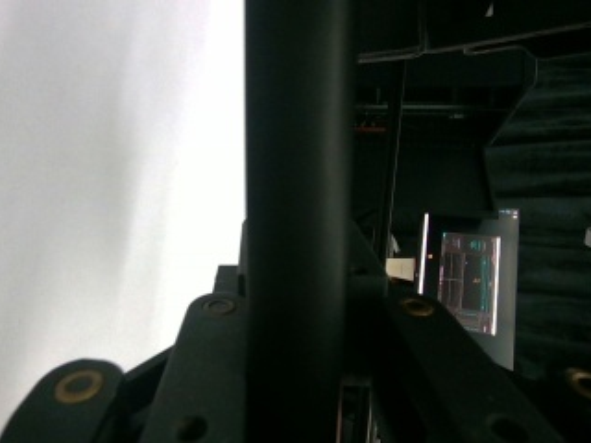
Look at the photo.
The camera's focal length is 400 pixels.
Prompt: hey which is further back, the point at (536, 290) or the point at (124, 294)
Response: That would be the point at (536, 290).

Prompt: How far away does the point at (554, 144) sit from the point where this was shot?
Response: Looks like 7.1 ft.

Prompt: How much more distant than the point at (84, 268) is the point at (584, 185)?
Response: 6.5 ft.

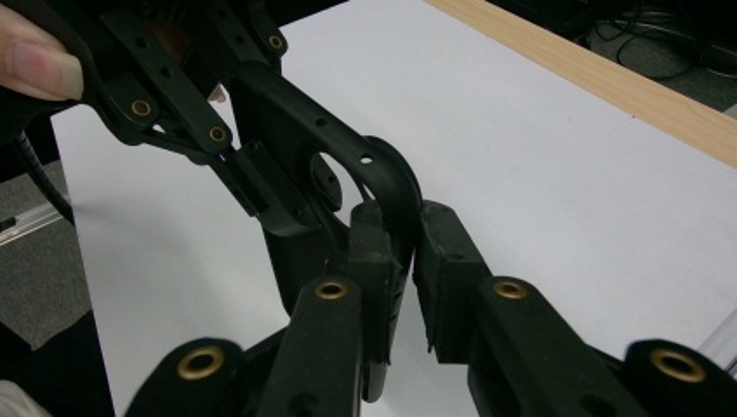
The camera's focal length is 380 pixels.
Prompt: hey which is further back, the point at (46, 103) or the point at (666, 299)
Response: That would be the point at (666, 299).

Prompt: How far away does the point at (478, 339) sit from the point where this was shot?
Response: Looks like 0.2 ft.

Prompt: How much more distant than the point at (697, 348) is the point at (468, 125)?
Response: 0.5 ft.

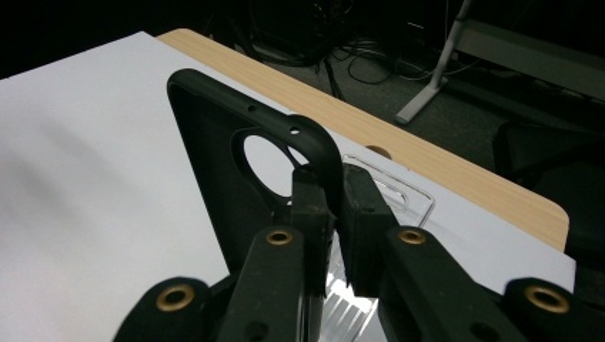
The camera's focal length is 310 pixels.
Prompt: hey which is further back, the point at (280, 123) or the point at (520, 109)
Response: That would be the point at (520, 109).

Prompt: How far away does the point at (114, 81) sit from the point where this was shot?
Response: Looks like 1.7 ft.

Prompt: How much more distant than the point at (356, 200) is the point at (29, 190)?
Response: 0.9 ft.

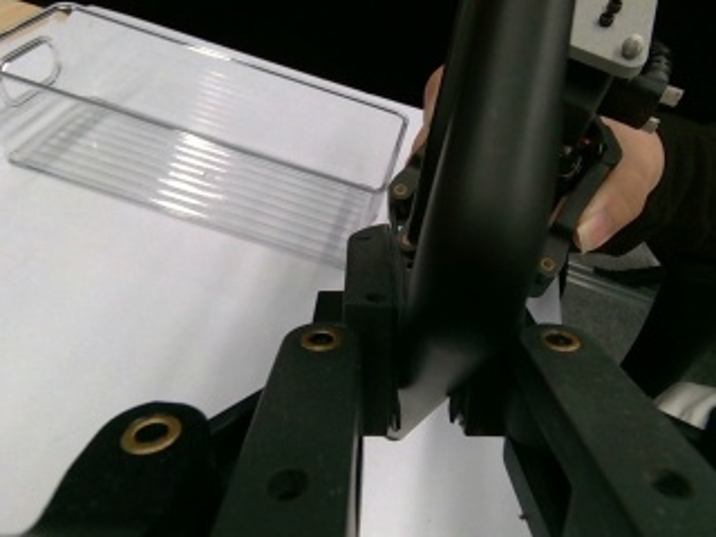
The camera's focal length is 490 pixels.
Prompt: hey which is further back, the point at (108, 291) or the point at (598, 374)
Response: That would be the point at (108, 291).

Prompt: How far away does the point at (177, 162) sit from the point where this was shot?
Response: Looks like 1.2 ft.

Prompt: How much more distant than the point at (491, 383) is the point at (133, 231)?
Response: 0.8 ft.

